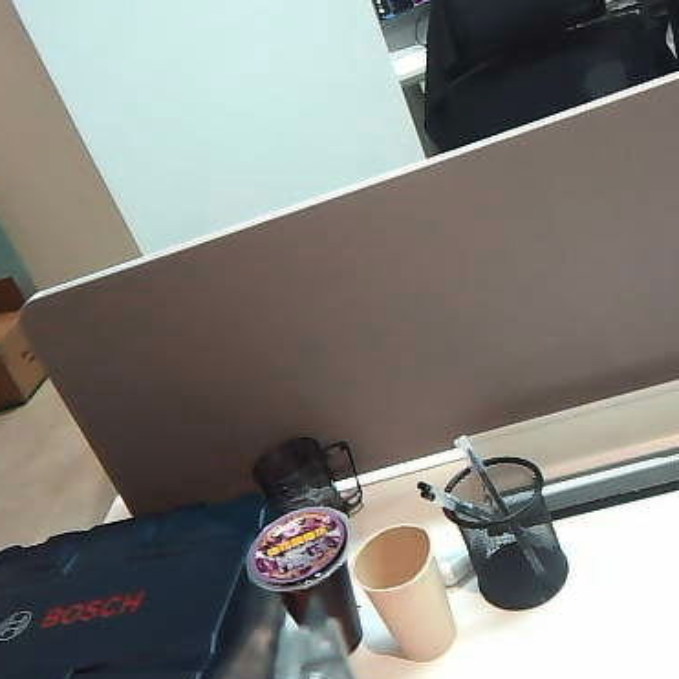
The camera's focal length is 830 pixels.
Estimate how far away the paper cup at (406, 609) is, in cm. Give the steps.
Real span ≈ 11.1 cm
Edges: (387, 529), (419, 660)
Apparent span = √((419 − 387)² + (660 − 529)²) = 135 px
Distance from the camera = focal length × real span / apparent span = 830 × 11.1 / 135 = 68.2 cm
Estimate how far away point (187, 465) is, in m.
0.945
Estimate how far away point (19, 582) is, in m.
0.861
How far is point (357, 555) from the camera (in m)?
0.710
